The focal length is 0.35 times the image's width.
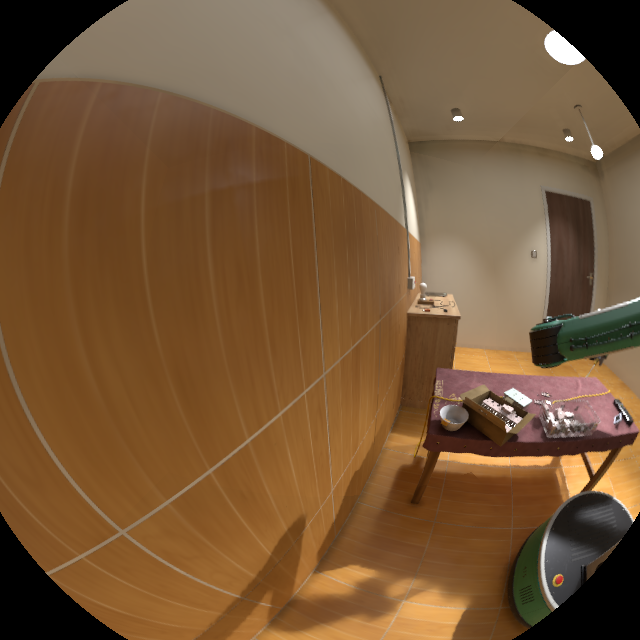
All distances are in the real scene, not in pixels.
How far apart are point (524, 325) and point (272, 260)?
300.9 cm

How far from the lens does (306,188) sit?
12.66 inches

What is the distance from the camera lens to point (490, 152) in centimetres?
156.7

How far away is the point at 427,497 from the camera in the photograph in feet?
2.484

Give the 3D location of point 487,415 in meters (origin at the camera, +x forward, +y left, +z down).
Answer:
(0.513, -0.515, 0.293)

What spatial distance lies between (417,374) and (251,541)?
1.422 m

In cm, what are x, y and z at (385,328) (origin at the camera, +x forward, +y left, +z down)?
(83.8, -25.1, 3.3)

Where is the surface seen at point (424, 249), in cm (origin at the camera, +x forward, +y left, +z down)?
(236.7, -123.1, -83.1)

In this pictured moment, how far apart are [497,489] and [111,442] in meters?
1.416

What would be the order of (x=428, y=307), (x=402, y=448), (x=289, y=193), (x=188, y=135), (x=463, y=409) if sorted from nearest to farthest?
(x=188, y=135)
(x=289, y=193)
(x=463, y=409)
(x=402, y=448)
(x=428, y=307)

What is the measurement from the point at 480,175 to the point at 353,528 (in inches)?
128.79

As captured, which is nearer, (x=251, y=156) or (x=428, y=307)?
(x=251, y=156)

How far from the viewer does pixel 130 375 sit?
13.0cm

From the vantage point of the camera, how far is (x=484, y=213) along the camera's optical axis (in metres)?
1.876

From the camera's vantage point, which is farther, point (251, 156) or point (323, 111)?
point (323, 111)

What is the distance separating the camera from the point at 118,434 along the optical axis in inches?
4.45

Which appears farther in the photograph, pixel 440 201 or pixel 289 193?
pixel 440 201

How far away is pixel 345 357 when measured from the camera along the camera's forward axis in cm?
50.3

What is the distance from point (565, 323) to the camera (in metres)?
0.271

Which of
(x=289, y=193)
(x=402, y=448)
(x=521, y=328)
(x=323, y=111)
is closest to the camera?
(x=289, y=193)

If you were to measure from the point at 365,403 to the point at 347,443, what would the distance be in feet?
0.508

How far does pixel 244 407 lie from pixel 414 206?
7.625 ft

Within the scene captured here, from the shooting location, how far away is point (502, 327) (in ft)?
6.821
